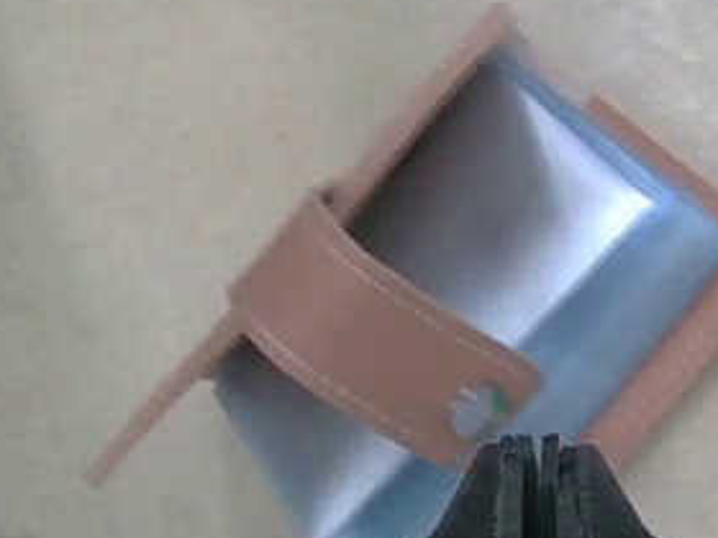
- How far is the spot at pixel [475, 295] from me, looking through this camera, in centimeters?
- About 21.2cm.
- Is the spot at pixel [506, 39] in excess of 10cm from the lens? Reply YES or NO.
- YES.
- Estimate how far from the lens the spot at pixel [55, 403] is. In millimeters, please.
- About 296mm.
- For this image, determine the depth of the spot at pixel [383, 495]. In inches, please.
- About 8.4in.
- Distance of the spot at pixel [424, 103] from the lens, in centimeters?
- About 23.1cm.
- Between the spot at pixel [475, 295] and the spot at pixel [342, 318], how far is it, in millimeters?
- About 49mm.
